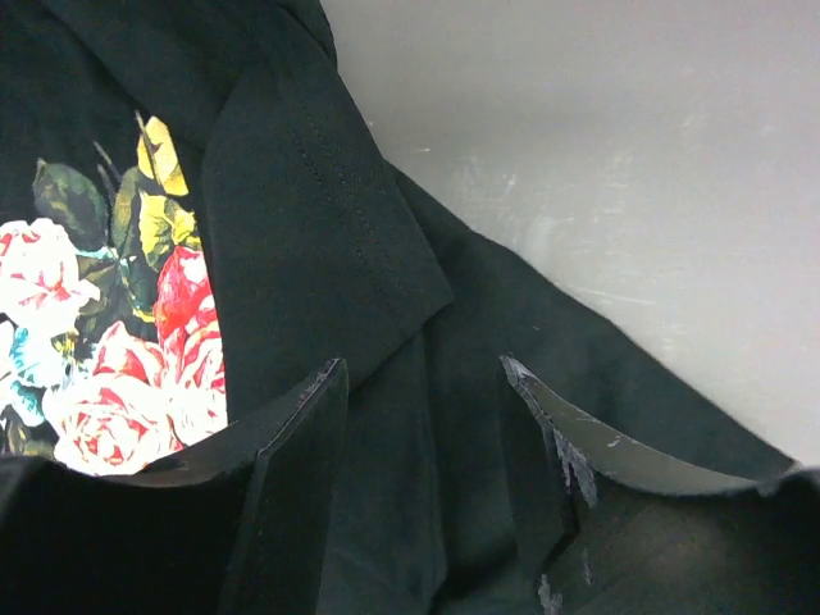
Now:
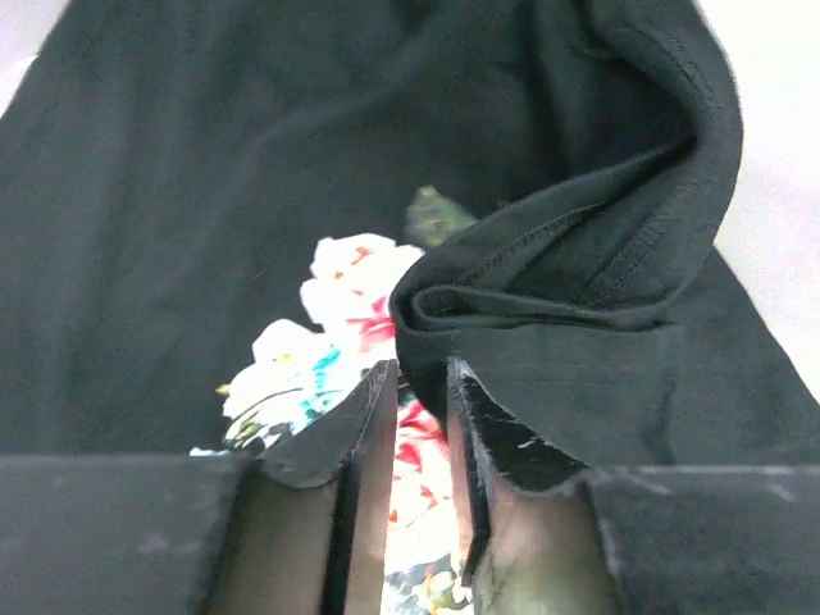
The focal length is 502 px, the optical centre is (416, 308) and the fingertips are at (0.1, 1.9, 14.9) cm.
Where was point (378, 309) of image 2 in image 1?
[42, 284]
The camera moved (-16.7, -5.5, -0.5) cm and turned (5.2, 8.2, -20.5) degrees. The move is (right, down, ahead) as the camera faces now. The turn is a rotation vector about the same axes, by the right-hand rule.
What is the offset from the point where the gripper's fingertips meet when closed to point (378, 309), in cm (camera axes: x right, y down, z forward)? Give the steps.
Same point in image 1: (42, 284)
Lens distortion: small
With the camera's turn undone = (42, 284) rotated by (-5.2, -8.2, 20.5) degrees = (-47, 171)
Disparity in x = -47 − 378 = -425 px
Pixels from centre = -47 − 416 = -463 px
Depth = (focal length × move right − pixels from centre × move ahead) ÷ disparity = (502 × (-16.7) − (-463) × (-0.5)) ÷ (-425) = (-8383.4 − 231.5) ÷ (-425) = -8614.9 ÷ (-425) = 20.3 cm
Right of the camera = (x − centre x) × depth ÷ focal length = (378 − 416) × 20.3 ÷ 502 = -1.5 cm
Down from the camera = (y − centre y) × depth ÷ focal length = (309 − 308) × 20.3 ÷ 502 = 0.0 cm
Offset = (right, down, depth) − fingertips = (-1.5, 0.0, 20.3) − (0.1, 1.9, 14.9) = (-1.6, -1.9, 5.4) cm
Is that point where the fingertips would close? no
